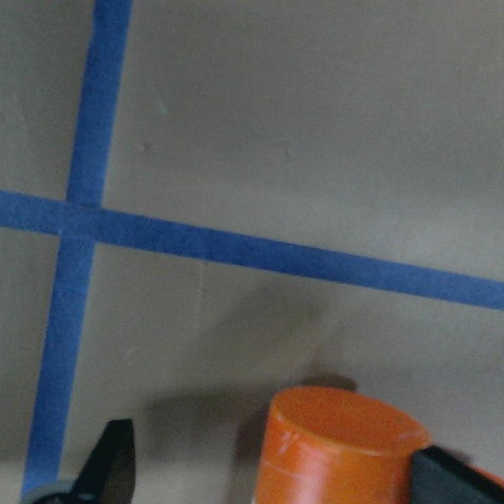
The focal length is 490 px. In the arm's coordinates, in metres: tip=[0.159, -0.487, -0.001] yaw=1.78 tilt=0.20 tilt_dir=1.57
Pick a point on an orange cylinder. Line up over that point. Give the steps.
Orange cylinder: pixel (339, 446)
Where the gripper would land: (276, 428)
Gap right in the image ≈ 0.007 m
Gap up in the image ≈ 0.013 m, ignoring height (the point only appears below the landing spot because of the viewpoint)
Image right, in the arm's axes = (cos(yaw), sin(yaw)) = (cos(1.78), sin(1.78)) = (-0.208, 0.978)
Image up, in the arm's axes = (-sin(yaw), cos(yaw)) = (-0.978, -0.208)
Move = gap right × image right + gap up × image up = 0.007 × (-0.208, 0.978) + 0.013 × (-0.978, -0.208) = (-0.014, 0.004) m
Target = tip + move = (0.159, -0.487) + (-0.014, 0.004) = (0.145, -0.483) m
Distance to move = √((-0.014)² + 0.004²) = 0.015 m
Lined up to begin with (within 0.02 m)? 0.015 < 0.02, so yes
